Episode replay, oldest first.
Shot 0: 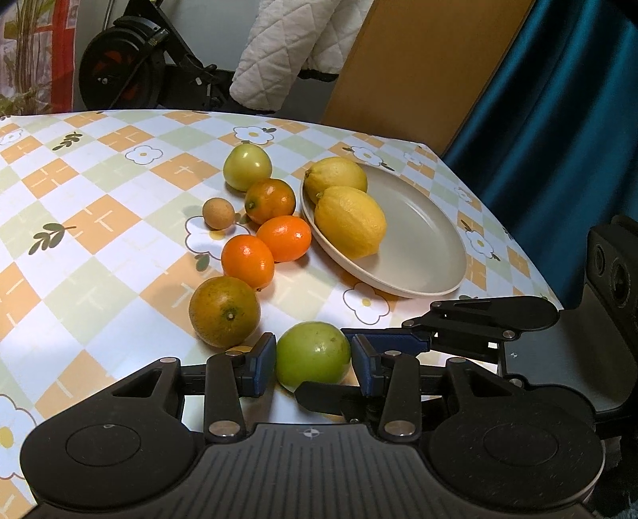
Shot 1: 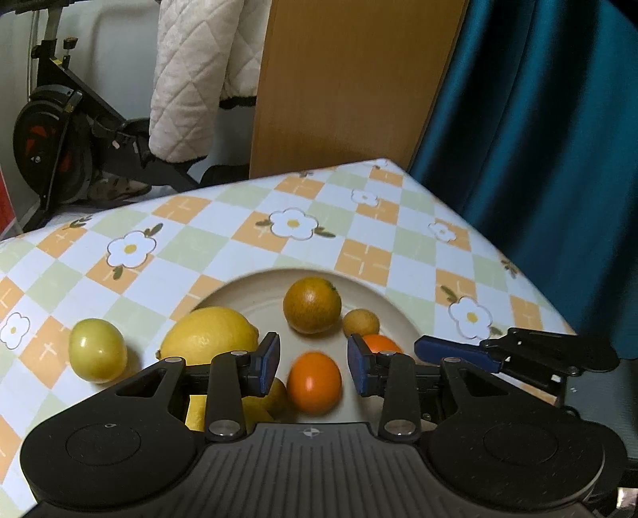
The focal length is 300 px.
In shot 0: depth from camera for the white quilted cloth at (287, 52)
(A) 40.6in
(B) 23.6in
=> B
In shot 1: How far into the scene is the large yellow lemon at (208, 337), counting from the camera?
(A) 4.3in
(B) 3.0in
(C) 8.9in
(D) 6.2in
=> D
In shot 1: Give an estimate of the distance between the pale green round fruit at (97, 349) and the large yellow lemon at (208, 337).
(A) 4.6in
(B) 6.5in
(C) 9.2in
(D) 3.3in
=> D
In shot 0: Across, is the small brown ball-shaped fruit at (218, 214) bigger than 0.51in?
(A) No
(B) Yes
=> B
